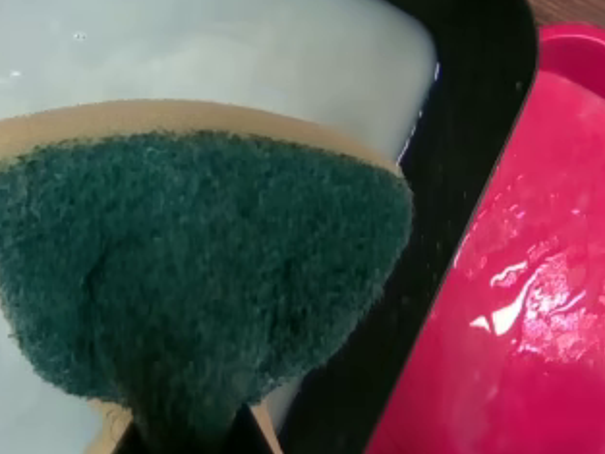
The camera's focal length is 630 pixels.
**Question:** Can you see whether the surface at <306, 107> or the surface at <26, 294> is farther from the camera?
**Answer:** surface at <306, 107>

**Question:** Which of the surface at <200, 12> or the surface at <513, 358> is the shorter distance from the camera?
**Answer:** surface at <200, 12>

**Question:** How far away from the viewer does the surface at <180, 228> sit? Give it in centimetres.
**Answer:** 7

**Question:** Please determine how far apart the surface at <26, 294> and the surface at <306, 107> are. Give it in centimetres.
**Answer:** 16

**Question:** How far does the surface at <478, 145> lie from the point of view of this shot? Give it in centimetres.
**Answer:** 21

**Question:** Determine the distance from the surface at <513, 358> to the surface at <180, 228>. Give it in centimetres.
**Answer:** 23

